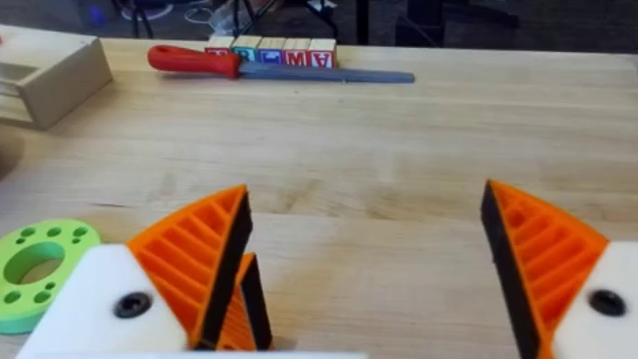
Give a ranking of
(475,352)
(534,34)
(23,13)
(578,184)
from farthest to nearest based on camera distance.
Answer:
(23,13) > (534,34) > (578,184) > (475,352)

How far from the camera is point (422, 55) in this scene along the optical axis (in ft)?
2.025

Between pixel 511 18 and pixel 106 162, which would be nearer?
pixel 106 162

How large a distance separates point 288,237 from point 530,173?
0.222m

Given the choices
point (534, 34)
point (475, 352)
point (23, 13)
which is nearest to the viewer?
point (475, 352)

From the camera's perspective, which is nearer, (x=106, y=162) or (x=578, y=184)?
(x=578, y=184)

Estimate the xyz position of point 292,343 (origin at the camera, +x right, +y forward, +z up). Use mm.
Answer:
(-16, 323, -104)

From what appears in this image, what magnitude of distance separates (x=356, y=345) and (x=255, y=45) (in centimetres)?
39.2

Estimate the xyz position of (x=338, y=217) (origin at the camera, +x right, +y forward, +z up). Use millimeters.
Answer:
(17, 407, -30)

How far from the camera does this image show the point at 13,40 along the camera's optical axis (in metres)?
0.570

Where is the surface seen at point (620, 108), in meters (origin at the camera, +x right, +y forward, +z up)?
(0.319, 0.505, 0.075)

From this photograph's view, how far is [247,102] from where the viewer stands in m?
0.549

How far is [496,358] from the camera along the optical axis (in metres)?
0.305

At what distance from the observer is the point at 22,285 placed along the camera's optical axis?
1.139 ft

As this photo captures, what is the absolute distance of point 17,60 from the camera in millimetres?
533

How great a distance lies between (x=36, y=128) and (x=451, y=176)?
41.5 cm

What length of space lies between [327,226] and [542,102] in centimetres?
29.0

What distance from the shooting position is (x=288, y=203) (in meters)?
0.422

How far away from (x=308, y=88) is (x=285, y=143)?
106 millimetres

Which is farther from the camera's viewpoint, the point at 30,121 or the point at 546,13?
the point at 546,13

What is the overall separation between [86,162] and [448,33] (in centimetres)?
232.9

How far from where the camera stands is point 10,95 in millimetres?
517

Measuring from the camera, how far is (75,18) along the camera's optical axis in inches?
117.11
